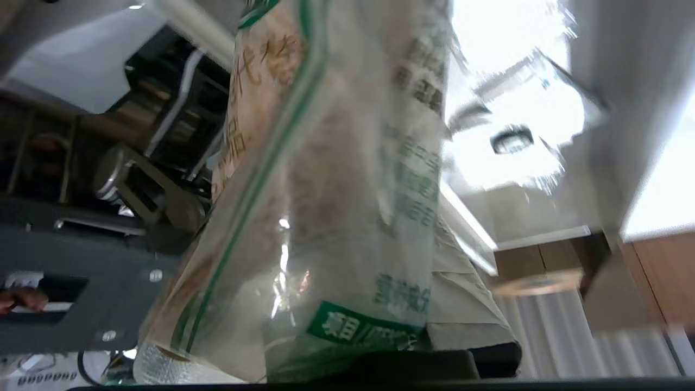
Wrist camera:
What's the distance between point column 128, row 275 and point column 145, row 273? Answer in centimetres. Number only. 1.4
What's the distance between point column 134, row 297 and point column 146, row 252? Answer in centimetres. Number only. 5.4
What's the distance between point column 111, row 287 and point column 131, row 297? Answer in centimetres. Number only. 2.4
the depth at point column 131, row 297? Answer in centimetres. Number only. 34.4
How far is point column 647, row 316 from me, looking through this camera? Answer in centimetres. Number only. 55.6
Point column 146, row 252 — depth? Answer in centimetres. Number only. 32.8
